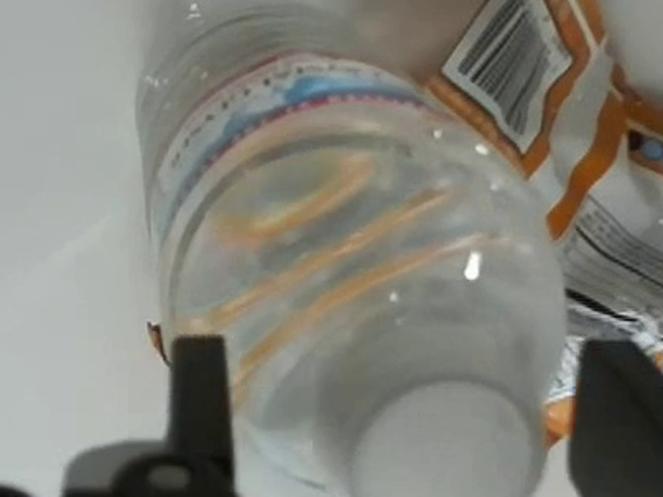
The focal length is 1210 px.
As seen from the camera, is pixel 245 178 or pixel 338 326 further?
pixel 245 178

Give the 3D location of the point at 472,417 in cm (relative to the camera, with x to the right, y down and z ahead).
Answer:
(1.8, 2.2, 15.7)

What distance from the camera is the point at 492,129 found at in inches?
11.74

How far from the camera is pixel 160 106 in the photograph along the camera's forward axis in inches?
11.10

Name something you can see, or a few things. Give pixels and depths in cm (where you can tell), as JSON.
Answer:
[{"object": "upright water bottle", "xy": [347, 219]}, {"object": "white cap", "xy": [443, 473], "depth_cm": 15.9}]

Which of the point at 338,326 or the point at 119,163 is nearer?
the point at 338,326

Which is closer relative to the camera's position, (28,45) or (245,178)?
(245,178)

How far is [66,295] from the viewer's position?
0.339 m

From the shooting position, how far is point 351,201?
17.2 cm

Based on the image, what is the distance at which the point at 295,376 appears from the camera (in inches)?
6.41

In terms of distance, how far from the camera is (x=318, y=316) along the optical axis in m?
0.163

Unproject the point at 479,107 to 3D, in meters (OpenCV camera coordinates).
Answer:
(0.035, -0.034, 0.297)

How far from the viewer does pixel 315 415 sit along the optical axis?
0.527ft

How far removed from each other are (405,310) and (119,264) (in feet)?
0.630

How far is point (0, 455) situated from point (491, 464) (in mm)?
229

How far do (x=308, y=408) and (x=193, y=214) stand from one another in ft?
0.148

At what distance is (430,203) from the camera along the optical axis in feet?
0.561

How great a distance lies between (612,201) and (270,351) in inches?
7.32
